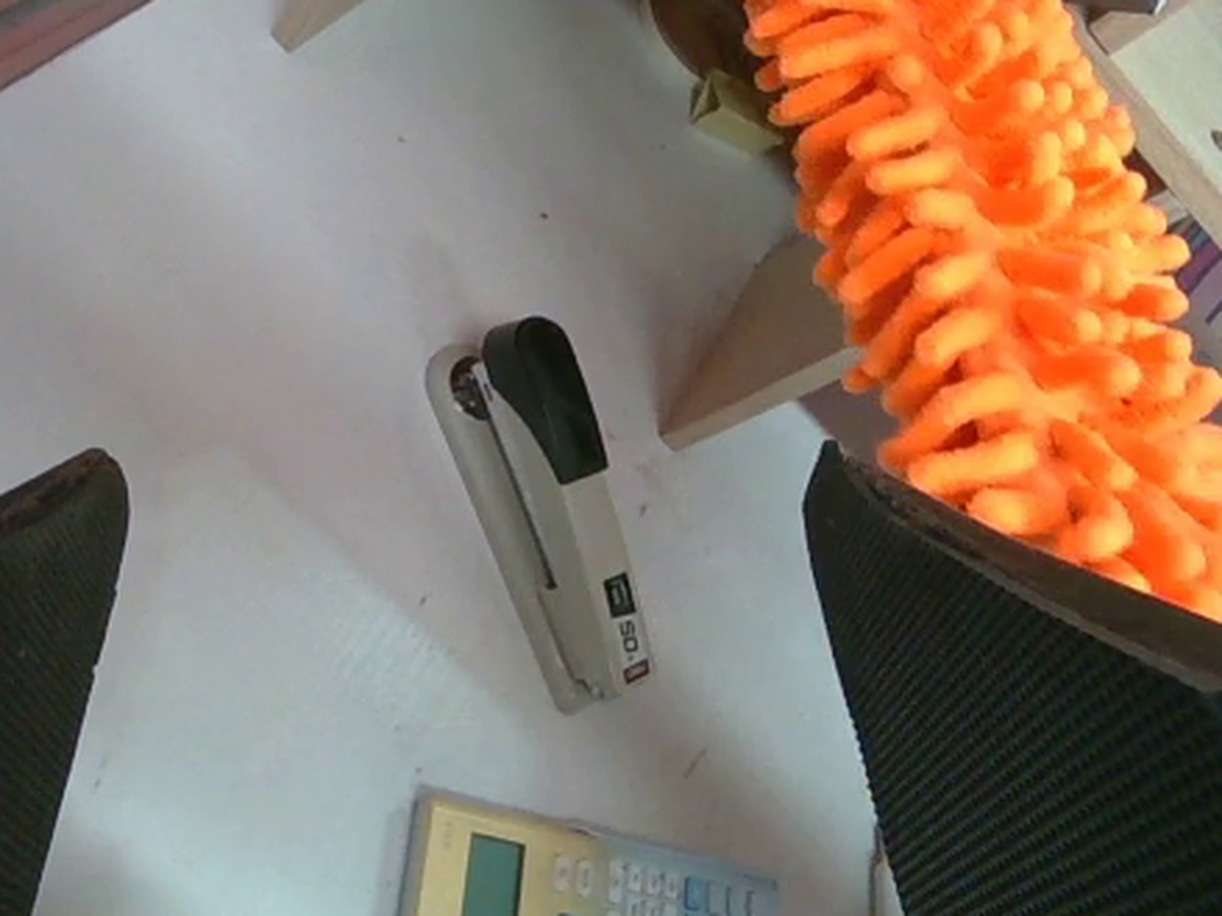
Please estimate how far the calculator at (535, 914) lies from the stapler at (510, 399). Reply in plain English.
About 17.9 cm.
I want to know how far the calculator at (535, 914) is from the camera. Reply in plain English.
Roughly 37.0 cm.
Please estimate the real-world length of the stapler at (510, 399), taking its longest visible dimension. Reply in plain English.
Probably 14.2 cm.
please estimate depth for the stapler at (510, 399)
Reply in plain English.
It's 41.5 cm away.
